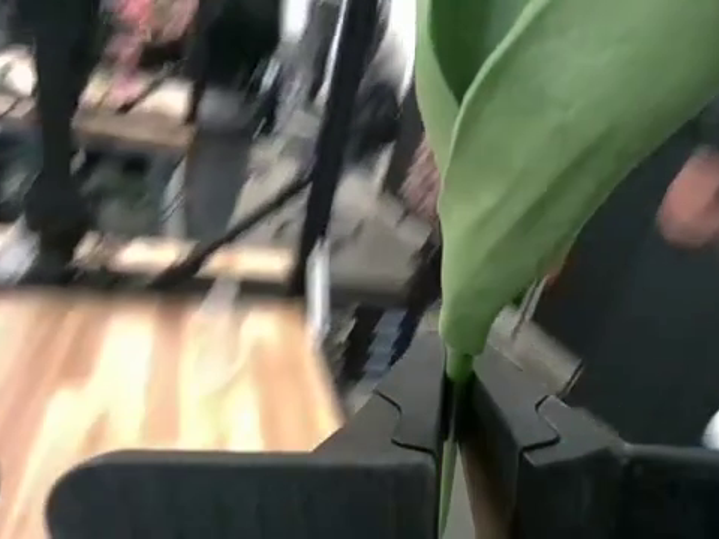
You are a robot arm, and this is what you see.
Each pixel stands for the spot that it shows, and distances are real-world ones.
Going straight from the spot at column 294, row 270 to the spot at column 584, row 157 covers 76 cm.
Going straight from the spot at column 231, row 234 to the spot at column 252, row 267 covers 15 cm.
Going straight from the spot at column 484, row 425 to the spot at column 315, row 235 covers 73 cm.
Of the two, the spot at column 252, row 267 and the spot at column 484, row 425, the one nearest the camera is the spot at column 484, row 425.
In camera coordinates, the spot at column 318, row 270 has a depth of 80 cm.
